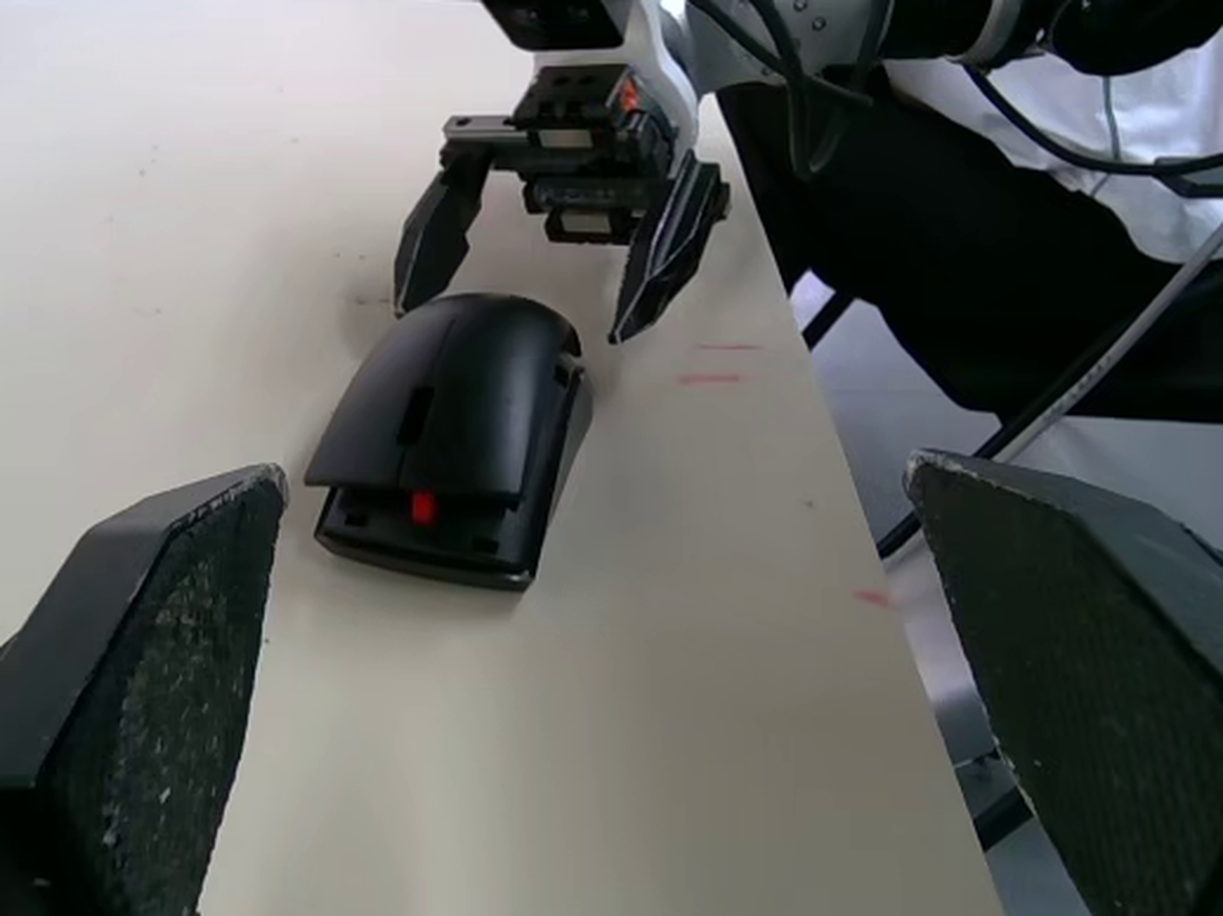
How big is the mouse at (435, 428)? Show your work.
Real size ~ 6.5 cm
Edge pixels: (345, 395), (567, 476)
Apparent size = sqrt((567 - 345)**2 + (476 - 395)**2) = 236 px
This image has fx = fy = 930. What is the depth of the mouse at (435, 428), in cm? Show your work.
Distance = focal length * real size / apparent size = 930 * 6.5 / 236 = 25.6 cm
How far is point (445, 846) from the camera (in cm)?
18.2
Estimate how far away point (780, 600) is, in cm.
23.3
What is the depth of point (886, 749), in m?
0.198
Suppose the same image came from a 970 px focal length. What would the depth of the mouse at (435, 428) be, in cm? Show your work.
Distance = focal length * real size / apparent size = 970 * 6.5 / 236 = 26.7 cm
